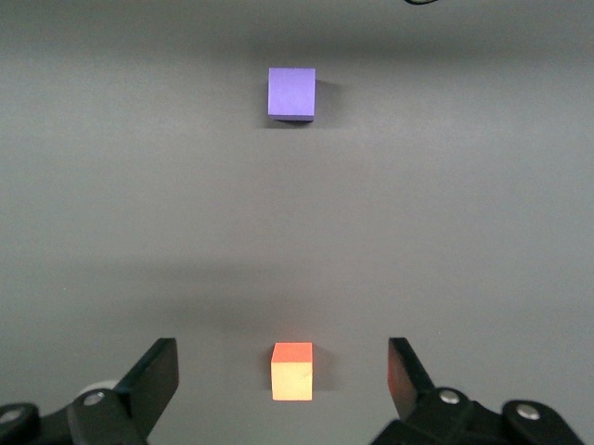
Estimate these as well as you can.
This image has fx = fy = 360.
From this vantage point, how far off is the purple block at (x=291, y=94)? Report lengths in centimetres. About 47.3 cm.
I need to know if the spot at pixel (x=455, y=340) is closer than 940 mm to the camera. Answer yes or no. Yes.
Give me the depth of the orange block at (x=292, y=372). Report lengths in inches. About 21.1 in.
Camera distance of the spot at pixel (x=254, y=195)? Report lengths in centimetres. About 55.0 cm.
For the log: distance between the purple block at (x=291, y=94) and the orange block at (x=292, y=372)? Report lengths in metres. About 0.398 m.
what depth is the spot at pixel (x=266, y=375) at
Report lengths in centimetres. About 60.0 cm.
